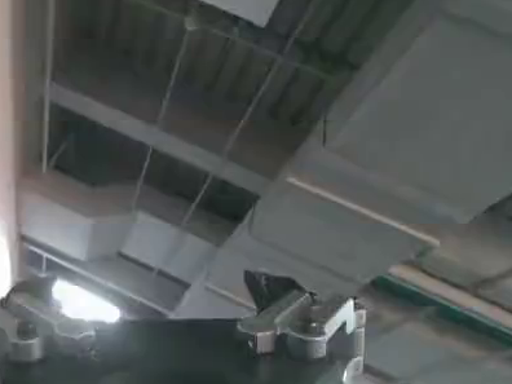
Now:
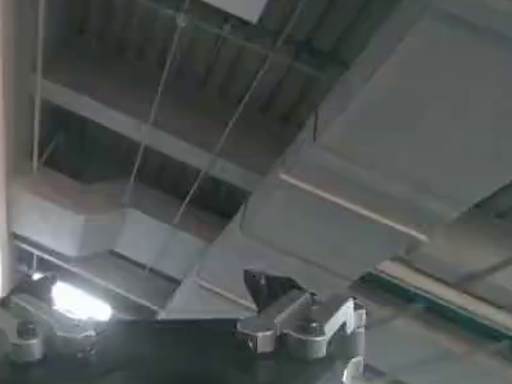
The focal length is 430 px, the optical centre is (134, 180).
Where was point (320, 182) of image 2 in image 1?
[329, 186]
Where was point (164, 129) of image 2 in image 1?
[173, 133]
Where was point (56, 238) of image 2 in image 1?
[65, 240]
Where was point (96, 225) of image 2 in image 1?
[104, 227]
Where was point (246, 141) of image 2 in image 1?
[254, 144]
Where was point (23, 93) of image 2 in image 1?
[33, 97]
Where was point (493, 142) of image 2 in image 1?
[505, 146]
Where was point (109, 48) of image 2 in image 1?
[117, 52]
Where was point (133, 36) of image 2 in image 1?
[142, 40]
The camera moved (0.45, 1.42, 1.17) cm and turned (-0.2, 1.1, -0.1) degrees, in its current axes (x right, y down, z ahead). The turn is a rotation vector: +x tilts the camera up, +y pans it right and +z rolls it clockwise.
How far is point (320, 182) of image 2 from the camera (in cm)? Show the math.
Same point in image 1: (329, 186)
Lens distortion: small
With the camera's turn undone = (329, 186) rotated by (0.2, -1.1, 0.1) degrees = (319, 185)
Shift in y = 185 - 182 = 3 px, too small to triangulate
Depth ≈ 276.1 cm
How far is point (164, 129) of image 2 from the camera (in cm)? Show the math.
Same point in image 1: (173, 133)
Lens distortion: small
With the camera's turn undone = (173, 133) rotated by (0.2, -1.1, 0.1) degrees = (165, 132)
Shift in y = 132 - 129 = 3 px, too small to triangulate
Depth ≈ 391.8 cm
